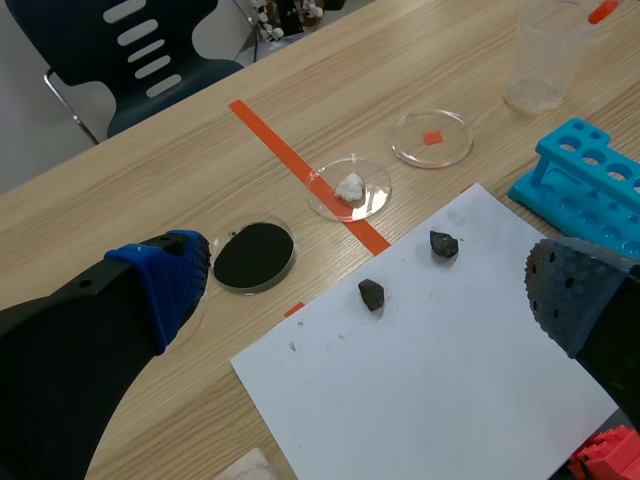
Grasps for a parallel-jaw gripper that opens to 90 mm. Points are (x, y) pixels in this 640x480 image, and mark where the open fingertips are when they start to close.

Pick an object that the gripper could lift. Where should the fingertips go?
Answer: [[409, 233], [475, 265]]

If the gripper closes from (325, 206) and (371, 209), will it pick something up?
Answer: No

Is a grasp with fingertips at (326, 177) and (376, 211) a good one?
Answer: Yes

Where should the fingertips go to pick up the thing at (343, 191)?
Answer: [[335, 183], [370, 201]]

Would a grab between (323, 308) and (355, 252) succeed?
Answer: No

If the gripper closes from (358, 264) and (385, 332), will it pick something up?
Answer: Yes

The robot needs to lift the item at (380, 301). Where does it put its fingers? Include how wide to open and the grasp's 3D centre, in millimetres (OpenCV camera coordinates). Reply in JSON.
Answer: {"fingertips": [[351, 304], [394, 287]], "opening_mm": 41, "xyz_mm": [44, 44, 352]}

